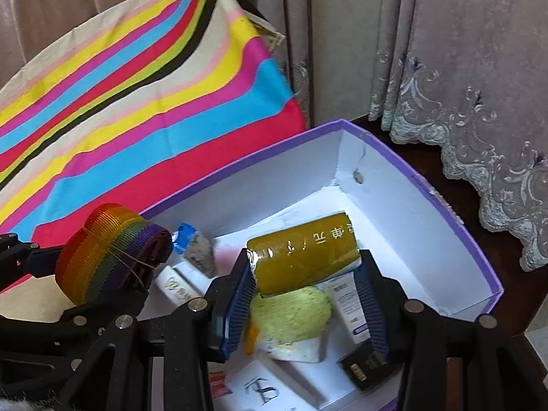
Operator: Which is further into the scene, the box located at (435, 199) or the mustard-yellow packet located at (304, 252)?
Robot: the box
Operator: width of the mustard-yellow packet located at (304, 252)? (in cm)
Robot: 2.5 cm
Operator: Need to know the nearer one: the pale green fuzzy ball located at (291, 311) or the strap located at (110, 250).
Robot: the strap
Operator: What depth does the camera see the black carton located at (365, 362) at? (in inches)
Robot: 7.7 in
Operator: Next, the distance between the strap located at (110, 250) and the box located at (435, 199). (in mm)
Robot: 251 mm
